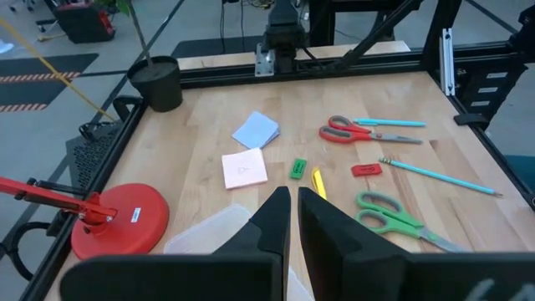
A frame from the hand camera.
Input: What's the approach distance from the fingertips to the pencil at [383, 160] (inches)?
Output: 14.3 inches
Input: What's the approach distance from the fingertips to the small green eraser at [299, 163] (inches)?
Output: 14.6 inches
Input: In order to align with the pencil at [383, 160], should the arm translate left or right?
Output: right
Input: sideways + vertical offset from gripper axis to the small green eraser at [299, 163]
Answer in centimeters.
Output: 4.4 centimeters to the right / 13.5 centimeters down
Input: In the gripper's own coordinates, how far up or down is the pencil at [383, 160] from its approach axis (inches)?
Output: 4.9 inches down
